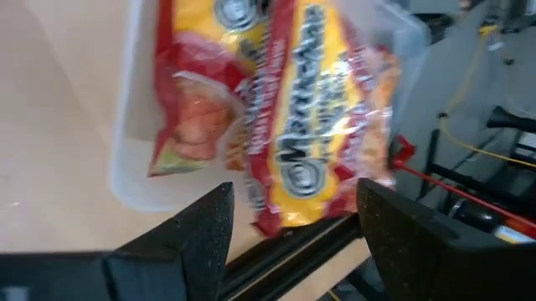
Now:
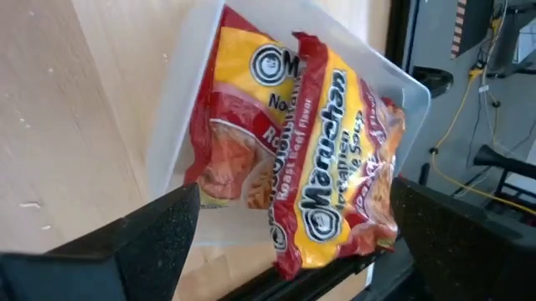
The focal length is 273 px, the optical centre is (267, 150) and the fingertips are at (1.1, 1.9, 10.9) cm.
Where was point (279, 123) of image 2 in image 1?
[251, 74]
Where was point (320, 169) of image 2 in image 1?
[297, 118]
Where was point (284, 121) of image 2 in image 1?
[255, 69]
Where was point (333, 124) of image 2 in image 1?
[307, 67]
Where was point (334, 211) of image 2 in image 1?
[316, 164]
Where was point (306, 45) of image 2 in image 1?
out of view
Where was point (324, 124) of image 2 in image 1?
[296, 67]
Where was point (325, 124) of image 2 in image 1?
[297, 68]
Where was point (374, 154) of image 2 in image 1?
[362, 101]
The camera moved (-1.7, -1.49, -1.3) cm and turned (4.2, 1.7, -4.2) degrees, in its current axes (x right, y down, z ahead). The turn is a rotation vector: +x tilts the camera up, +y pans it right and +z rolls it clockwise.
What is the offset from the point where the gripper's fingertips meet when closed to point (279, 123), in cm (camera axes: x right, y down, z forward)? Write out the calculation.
Match in image 1: (251, 74)
Lens distortion: small
Without the rotation = (251, 74) rotated by (-4.2, -1.7, 4.2) degrees = (248, 94)
Disparity in x = 248 - 279 = -31 px
Pixels from centre = 248 - 267 = -19 px
Depth = (focal length * move right - pixels from centre * move ahead) / disparity = (273 * (-1.7) - (-19) * (-1.3)) / (-31) = (-464.1 - 24.7) / (-31) = -488.8 / (-31) = 15.8 cm
Right of the camera = (x - centre x) * depth / focal length = (279 - 267) * 15.8 / 273 = 0.7 cm
Down from the camera = (y - centre y) * depth / focal length = (123 - 150) * 15.8 / 273 = -1.6 cm
Offset = (right, down, depth) - fingertips = (0.7, -1.6, 15.8) - (1.1, 1.9, 10.9) = (-0.4, -3.5, 4.9) cm
Between the fingers? no
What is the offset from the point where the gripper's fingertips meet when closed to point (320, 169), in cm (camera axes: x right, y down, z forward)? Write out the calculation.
Match in image 1: (297, 118)
Lens distortion: small
Without the rotation = (297, 118) rotated by (-4.2, -1.7, 4.2) degrees = (290, 140)
Disparity in x = 290 - 320 = -30 px
Pixels from centre = 290 - 267 = 23 px
Depth = (focal length * move right - pixels from centre * move ahead) / disparity = (273 * (-1.7) - 23 * (-1.3)) / (-30) = (-464.1 - (-29.9)) / (-30) = -434.2 / (-30) = 14.5 cm
Right of the camera = (x - centre x) * depth / focal length = (320 - 267) * 14.5 / 273 = 2.8 cm
Down from the camera = (y - centre y) * depth / focal length = (169 - 150) * 14.5 / 273 = 1.0 cm
Offset = (right, down, depth) - fingertips = (2.8, 1.0, 14.5) - (1.1, 1.9, 10.9) = (1.7, -0.9, 3.6) cm
Between the fingers? no
